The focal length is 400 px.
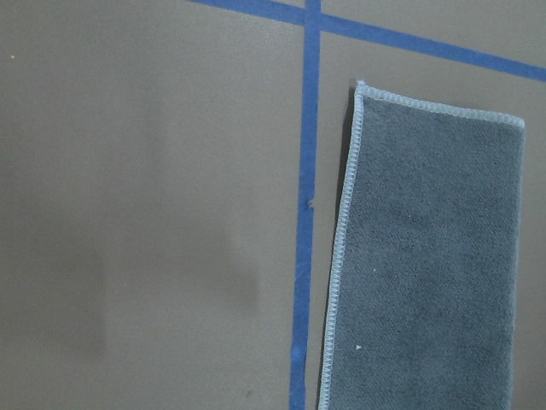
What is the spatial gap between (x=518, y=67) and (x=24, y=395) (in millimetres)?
356

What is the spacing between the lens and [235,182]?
0.677 feet

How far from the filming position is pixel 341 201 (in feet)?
0.746

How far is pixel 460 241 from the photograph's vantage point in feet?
0.825

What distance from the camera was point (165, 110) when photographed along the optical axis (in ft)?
0.636

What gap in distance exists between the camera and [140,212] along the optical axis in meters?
0.190

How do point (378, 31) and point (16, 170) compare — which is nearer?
point (16, 170)

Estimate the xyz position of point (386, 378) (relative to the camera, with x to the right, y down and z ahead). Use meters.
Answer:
(0.066, 0.100, 0.231)

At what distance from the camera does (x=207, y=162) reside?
0.660 ft

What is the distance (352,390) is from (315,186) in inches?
4.68

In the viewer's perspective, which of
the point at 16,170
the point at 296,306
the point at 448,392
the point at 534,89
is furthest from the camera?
the point at 534,89

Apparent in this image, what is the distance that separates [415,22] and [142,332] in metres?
0.241

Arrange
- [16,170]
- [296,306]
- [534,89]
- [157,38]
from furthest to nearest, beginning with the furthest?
[534,89] > [296,306] > [157,38] > [16,170]

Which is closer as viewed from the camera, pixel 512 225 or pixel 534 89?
pixel 512 225

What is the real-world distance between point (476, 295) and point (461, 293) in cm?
1.0

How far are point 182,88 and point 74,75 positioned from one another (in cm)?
4.8

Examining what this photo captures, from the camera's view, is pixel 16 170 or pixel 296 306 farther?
pixel 296 306

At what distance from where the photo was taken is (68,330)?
0.588ft

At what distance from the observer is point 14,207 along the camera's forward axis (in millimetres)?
172

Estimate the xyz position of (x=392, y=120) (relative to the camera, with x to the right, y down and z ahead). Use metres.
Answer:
(0.071, -0.052, 0.236)

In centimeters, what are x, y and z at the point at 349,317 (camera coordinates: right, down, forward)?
(4.4, 6.3, 22.7)

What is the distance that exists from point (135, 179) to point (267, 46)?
9.9cm

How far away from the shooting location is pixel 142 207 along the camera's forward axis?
0.190m
